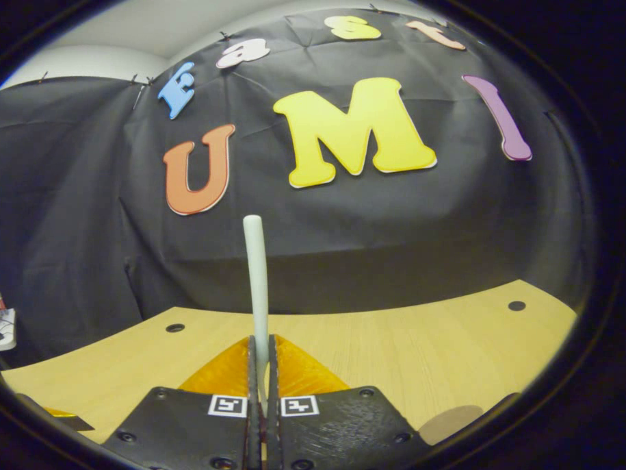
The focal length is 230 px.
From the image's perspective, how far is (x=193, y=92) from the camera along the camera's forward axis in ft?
2.002

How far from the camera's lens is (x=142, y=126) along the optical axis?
0.673 m

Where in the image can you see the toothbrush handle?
(255,277)

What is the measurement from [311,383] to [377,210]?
1.415ft

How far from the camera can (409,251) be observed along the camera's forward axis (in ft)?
1.497

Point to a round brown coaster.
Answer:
[445, 422]

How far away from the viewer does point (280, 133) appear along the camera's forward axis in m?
0.526

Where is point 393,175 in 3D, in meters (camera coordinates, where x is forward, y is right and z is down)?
(0.453, 0.186, -0.147)

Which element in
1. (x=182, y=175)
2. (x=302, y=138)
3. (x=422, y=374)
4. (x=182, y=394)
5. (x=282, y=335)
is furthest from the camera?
(x=182, y=175)

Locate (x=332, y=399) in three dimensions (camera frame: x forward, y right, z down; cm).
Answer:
(6.3, 1.3, 7.2)

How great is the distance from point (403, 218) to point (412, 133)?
22.9 cm

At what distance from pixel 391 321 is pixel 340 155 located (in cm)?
43.0

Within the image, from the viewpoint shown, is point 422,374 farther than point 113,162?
No

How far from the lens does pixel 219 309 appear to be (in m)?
0.579

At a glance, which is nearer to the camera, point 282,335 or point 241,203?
point 282,335

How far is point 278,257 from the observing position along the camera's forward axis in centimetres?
52.3

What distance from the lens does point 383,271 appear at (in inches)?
18.72

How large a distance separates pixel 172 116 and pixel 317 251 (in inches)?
33.03

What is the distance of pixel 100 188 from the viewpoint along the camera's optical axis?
56.6 centimetres
